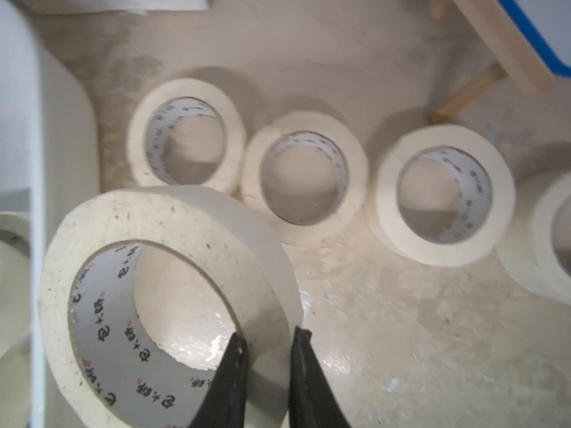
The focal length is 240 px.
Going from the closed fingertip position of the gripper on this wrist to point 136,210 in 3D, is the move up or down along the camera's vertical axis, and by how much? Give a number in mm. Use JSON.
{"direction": "up", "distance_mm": 51}

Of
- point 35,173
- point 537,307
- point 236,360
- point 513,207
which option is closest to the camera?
point 236,360

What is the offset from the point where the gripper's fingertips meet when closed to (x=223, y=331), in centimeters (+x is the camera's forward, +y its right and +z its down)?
(16.2, -6.1, 6.9)

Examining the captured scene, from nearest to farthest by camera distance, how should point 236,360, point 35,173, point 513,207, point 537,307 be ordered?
point 236,360 < point 35,173 < point 513,207 < point 537,307

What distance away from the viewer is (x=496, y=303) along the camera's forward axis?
0.848 ft

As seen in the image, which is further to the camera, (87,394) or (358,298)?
(358,298)

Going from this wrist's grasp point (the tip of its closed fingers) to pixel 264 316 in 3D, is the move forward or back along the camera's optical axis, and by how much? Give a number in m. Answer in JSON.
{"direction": "back", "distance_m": 0.018}

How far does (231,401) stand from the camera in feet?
0.21

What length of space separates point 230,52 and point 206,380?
0.926 feet

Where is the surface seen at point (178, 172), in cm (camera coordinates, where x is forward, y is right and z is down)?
(25.8, -11.9, -4.3)

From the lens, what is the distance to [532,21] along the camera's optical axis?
17.1 centimetres

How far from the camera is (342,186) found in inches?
9.25

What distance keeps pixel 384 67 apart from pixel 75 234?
0.967 feet

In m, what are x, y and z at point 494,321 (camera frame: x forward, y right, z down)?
(0.258, 0.209, 0.101)

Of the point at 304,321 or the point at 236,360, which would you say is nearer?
the point at 236,360

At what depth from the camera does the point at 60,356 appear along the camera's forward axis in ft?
0.31

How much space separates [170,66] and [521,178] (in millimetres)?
384

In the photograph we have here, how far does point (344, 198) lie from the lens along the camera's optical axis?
22.3 centimetres

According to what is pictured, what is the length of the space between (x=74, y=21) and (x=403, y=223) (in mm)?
411

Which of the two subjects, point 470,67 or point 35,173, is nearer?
point 35,173

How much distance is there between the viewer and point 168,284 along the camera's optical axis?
257 millimetres

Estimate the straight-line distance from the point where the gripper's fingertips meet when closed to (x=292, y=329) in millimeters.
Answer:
21

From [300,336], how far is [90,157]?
265 mm

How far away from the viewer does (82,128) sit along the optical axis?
21.8 centimetres

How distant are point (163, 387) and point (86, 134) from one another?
0.771 ft

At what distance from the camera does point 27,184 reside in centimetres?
25.5

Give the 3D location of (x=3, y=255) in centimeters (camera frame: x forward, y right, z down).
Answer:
(18.9, -24.2, 3.4)
